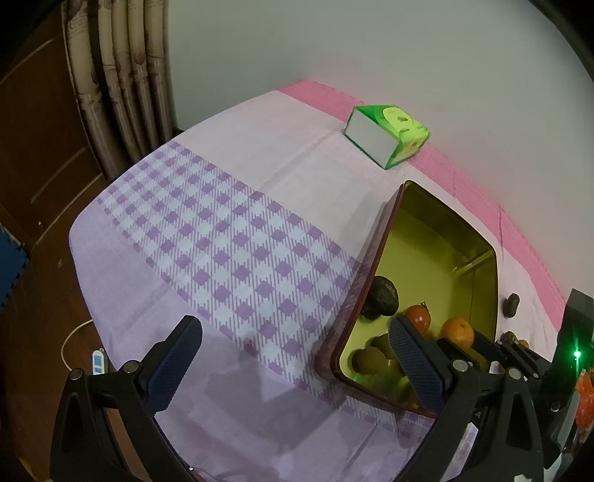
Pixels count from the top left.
Of point [483, 271] and point [188, 335], the more distant from the viewpoint is point [483, 271].
From the camera, point [244, 87] is more distant than point [451, 292] by 32.4 centimetres.
The depth of point [205, 409] is 14.2 centimetres.
In camera coordinates, point [334, 331] has a depth of 17.8 centimetres.
Taking depth into account, point [483, 271] and point [205, 409] are 35.9 centimetres apart.
Point [482, 250] sits 24.3 centimetres from the camera.
The straight-line distance between point [482, 250] and point [188, 335] is 34.6 centimetres.
Between point [451, 292] and point [244, 87], the distance is 73.5 centimetres.
